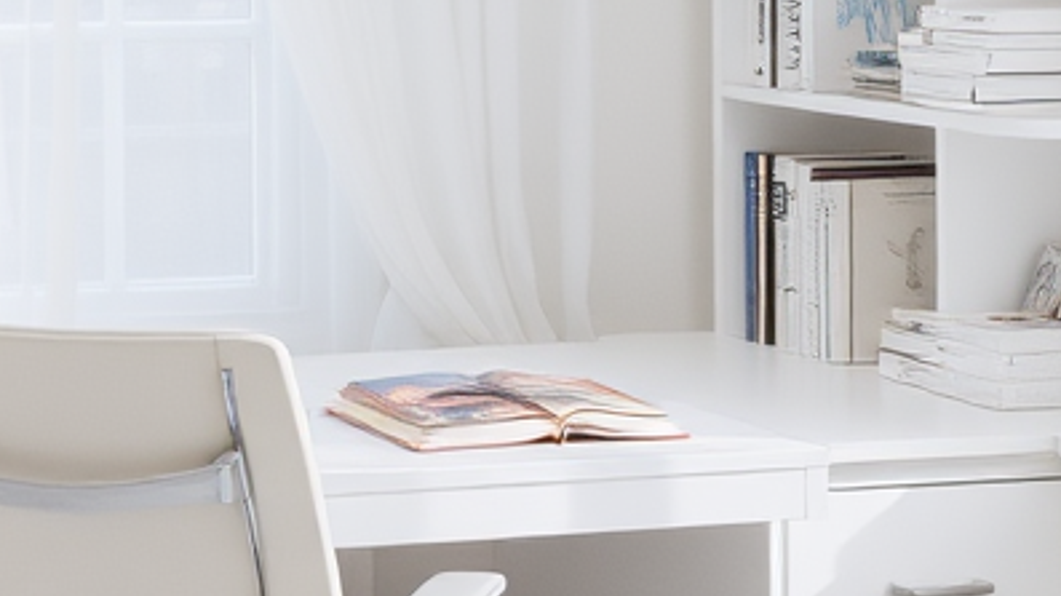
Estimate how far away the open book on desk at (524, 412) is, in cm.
319.9
